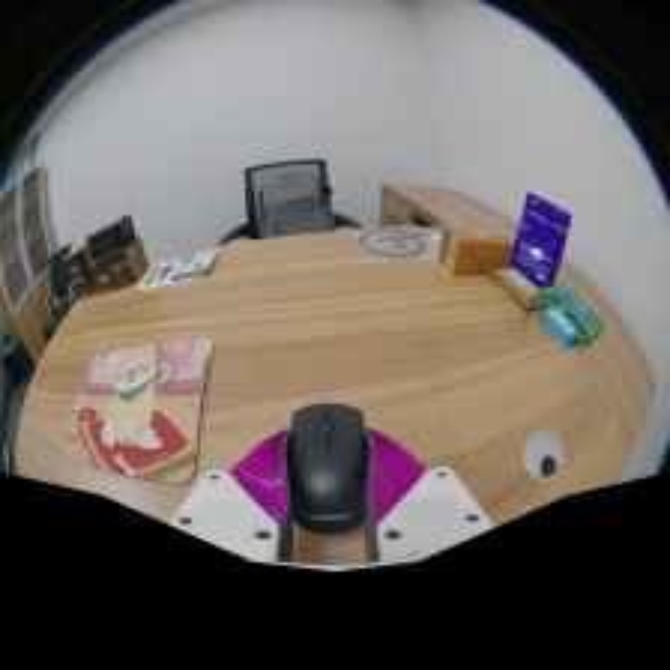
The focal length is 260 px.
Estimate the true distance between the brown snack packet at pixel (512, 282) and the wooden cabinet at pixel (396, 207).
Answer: approx. 86.8 cm
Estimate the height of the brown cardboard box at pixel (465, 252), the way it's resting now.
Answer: approx. 7.7 cm
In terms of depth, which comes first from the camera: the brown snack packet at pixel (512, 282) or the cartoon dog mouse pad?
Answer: the cartoon dog mouse pad
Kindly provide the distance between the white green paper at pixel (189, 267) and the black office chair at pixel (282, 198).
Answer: approx. 71.4 cm
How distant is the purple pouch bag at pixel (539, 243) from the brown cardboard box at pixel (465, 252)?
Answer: approx. 19.5 cm
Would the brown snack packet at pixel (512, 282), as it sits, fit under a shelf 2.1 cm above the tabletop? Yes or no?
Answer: no
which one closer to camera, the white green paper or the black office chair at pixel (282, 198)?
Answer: the white green paper
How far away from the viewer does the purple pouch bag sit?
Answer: approx. 39.5 cm
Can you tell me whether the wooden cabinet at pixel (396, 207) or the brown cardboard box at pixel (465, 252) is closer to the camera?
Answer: the brown cardboard box
